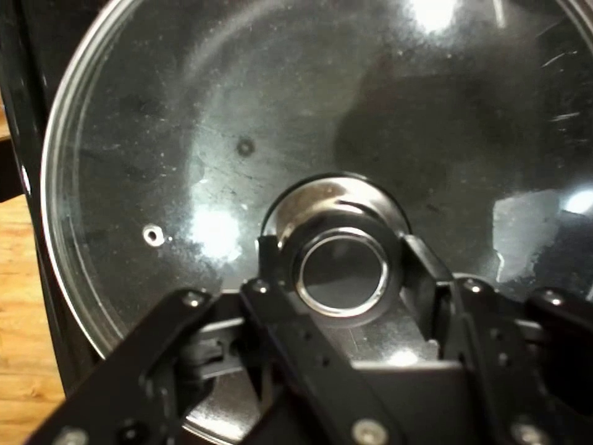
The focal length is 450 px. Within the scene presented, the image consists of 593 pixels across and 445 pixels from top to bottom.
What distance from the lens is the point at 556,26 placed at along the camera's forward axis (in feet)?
0.607

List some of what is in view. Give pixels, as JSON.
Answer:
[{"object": "clear glass", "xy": [296, 123]}]

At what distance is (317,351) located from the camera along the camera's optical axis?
9.2cm

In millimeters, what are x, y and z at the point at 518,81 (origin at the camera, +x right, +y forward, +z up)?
(92, 198, 59)

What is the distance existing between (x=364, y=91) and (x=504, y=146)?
67 mm

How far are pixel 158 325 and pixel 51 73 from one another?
0.808 ft

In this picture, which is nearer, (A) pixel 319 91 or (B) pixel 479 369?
(B) pixel 479 369

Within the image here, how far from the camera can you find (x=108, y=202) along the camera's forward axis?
207 mm

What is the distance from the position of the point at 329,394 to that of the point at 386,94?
0.533 feet

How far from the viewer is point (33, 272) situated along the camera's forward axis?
1.450m

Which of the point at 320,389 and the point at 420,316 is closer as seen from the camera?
the point at 320,389

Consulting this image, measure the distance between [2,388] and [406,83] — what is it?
195.6 centimetres

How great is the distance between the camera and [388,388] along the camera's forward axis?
0.091 meters

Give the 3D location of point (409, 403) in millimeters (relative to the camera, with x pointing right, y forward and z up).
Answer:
(21, 88, -34)

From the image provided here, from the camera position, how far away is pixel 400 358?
0.711ft

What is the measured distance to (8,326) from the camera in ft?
5.019

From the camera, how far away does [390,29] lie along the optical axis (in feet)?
0.646

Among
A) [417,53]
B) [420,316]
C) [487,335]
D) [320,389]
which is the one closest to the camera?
[320,389]
